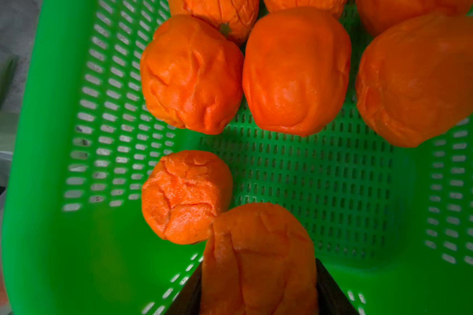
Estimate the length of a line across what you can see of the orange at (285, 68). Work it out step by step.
Real size ≈ 6.4 cm
Endpoints: (244, 63), (348, 77)
Size in pixels = sqrt((348 - 244)^2 + (77 - 63)^2) = 105 px
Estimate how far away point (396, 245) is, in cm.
14.2
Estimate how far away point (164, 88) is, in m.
0.115
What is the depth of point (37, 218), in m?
0.104
